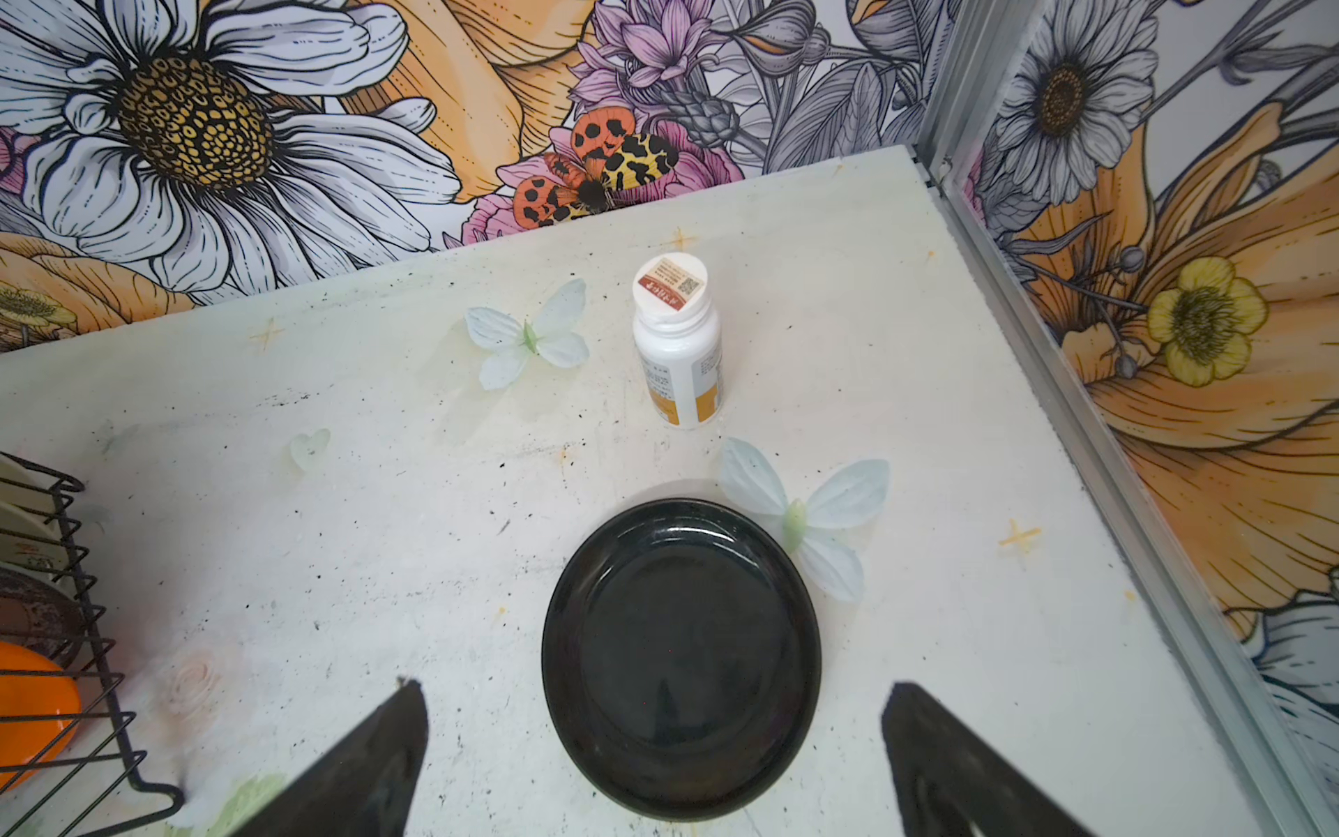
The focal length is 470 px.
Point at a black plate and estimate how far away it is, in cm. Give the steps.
Position in the image: (681, 626)
Endpoints: (542, 659), (820, 659)
Size in the image = 820 - 542 = 278 px
Real size ≈ 15.0 cm
Distance from the camera = focal length × real size / size in the image = 470 × 15.0 / 278 = 25.4 cm
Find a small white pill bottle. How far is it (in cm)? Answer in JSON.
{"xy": [676, 326], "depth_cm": 23.8}
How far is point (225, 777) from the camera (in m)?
0.277
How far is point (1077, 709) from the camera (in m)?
0.232
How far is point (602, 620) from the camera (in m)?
0.277
